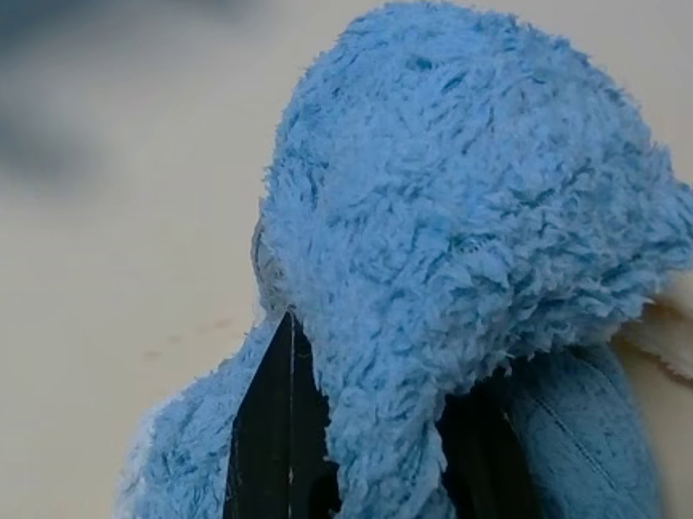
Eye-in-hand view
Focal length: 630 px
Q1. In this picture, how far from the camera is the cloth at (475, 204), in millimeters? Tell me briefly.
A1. The cloth at (475, 204) is at a depth of 83mm.

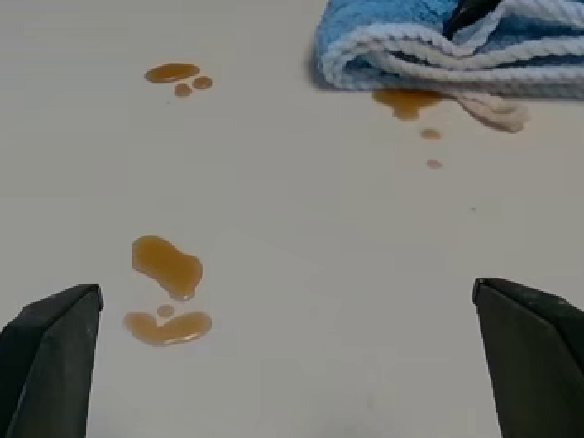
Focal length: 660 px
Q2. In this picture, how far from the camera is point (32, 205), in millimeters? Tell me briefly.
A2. Point (32, 205) is at a depth of 261mm.

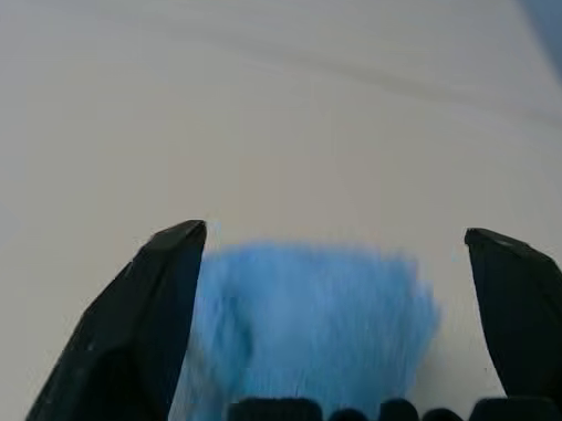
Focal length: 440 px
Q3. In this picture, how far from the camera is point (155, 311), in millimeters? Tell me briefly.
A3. Point (155, 311) is at a depth of 84mm.

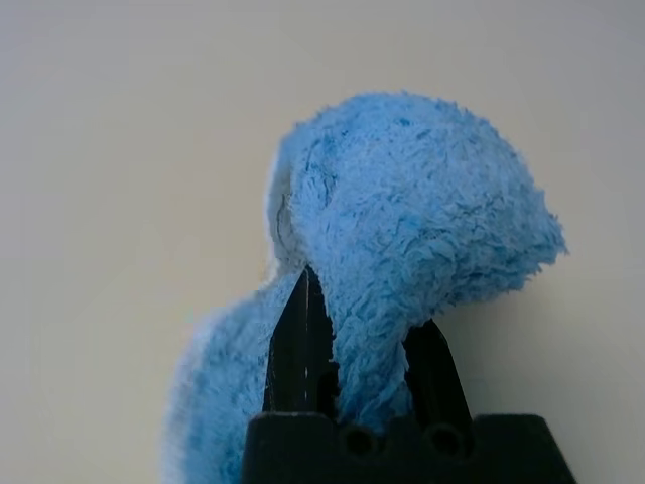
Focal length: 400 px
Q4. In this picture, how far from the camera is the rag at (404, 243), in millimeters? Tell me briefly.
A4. The rag at (404, 243) is at a depth of 83mm.

